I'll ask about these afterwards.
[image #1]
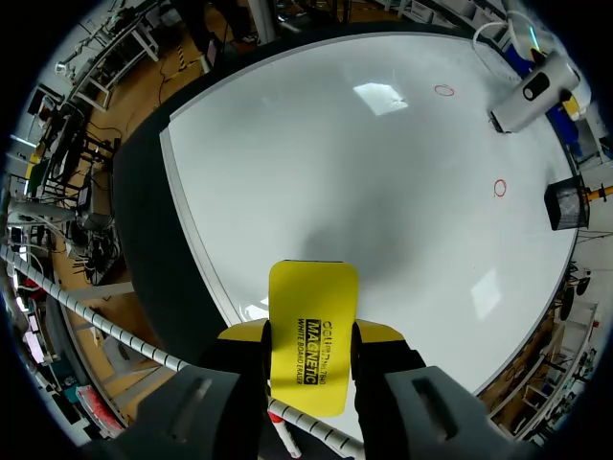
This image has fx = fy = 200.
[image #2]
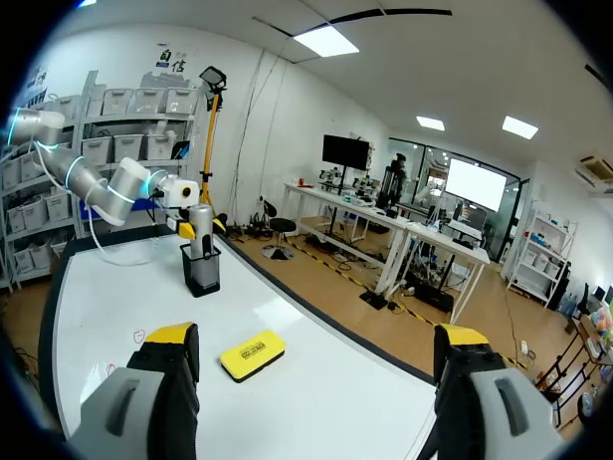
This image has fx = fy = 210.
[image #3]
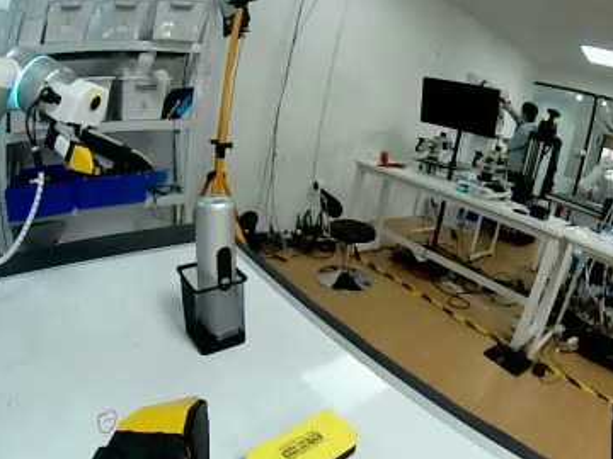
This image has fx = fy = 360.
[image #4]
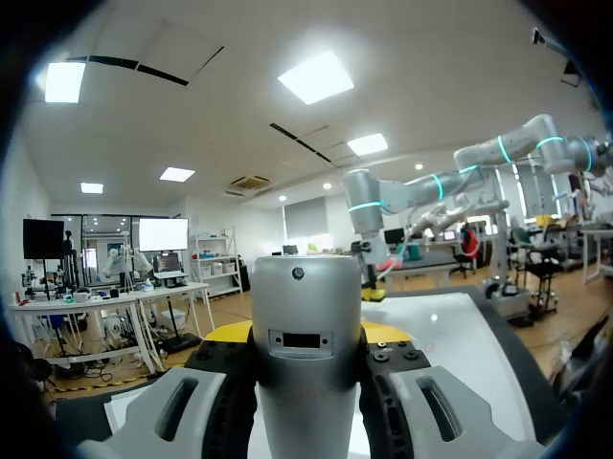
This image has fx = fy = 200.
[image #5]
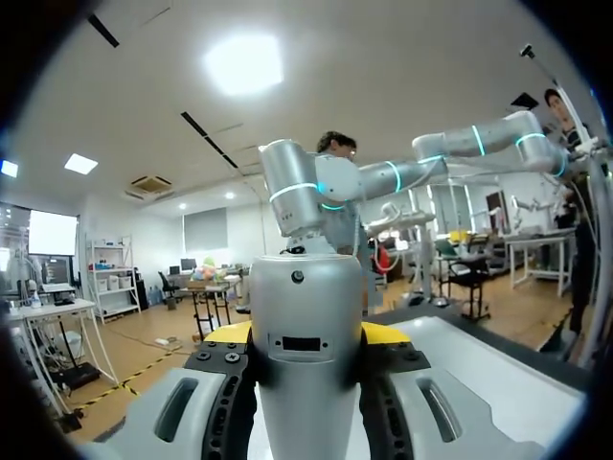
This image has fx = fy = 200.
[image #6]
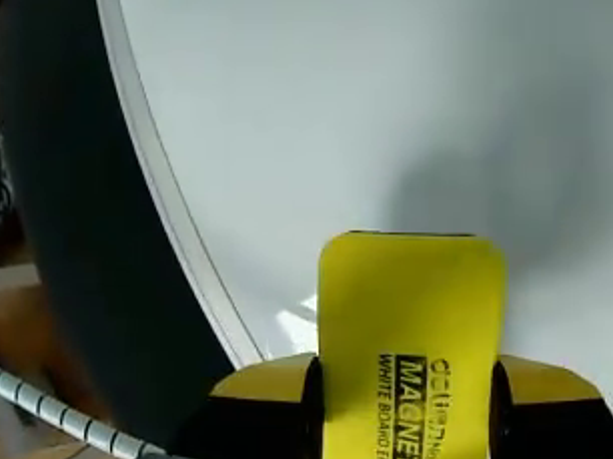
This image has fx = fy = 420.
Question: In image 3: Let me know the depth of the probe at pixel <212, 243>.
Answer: approximately 42.0 centimeters

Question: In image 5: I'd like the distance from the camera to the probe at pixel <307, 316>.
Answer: approximately 7.2 centimeters

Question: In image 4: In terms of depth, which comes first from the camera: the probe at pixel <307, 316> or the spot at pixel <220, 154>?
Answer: the probe at pixel <307, 316>

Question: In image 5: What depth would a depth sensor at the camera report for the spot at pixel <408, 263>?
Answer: approximately 442.4 centimeters

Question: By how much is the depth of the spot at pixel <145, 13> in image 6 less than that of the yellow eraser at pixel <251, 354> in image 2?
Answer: 6.9 centimeters

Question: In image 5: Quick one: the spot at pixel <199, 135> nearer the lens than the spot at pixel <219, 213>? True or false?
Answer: true

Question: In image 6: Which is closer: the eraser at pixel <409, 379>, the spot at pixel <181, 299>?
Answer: the eraser at pixel <409, 379>

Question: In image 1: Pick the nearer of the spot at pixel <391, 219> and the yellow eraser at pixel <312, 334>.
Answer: the yellow eraser at pixel <312, 334>

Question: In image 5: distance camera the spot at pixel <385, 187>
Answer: approximately 49.5 centimeters

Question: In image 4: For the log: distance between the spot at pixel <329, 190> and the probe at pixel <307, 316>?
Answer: approximately 542.3 centimeters

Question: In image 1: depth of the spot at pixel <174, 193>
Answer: approximately 19.2 centimeters

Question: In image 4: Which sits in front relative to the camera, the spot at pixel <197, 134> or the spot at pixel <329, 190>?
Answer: the spot at pixel <197, 134>

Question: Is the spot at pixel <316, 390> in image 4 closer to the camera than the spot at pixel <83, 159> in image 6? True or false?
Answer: true

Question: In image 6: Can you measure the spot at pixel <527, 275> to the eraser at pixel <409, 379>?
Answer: approximately 9.4 centimeters

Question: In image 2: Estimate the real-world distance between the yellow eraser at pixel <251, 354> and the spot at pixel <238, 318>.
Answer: approximately 11.5 centimeters

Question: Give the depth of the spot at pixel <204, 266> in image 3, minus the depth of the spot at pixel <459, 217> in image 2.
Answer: -122.9 centimeters

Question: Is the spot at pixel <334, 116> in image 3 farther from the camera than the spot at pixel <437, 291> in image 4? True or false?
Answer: true

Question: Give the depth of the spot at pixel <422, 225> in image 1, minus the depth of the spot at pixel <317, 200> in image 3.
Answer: -297.7 centimeters

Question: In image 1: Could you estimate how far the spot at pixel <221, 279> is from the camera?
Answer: approximately 18.2 centimeters

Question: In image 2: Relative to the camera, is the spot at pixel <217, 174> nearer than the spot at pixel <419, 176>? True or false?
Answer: true

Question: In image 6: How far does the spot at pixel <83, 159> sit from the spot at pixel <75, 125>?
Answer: approximately 2.3 centimeters

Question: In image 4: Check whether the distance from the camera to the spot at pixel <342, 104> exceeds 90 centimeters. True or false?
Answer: true

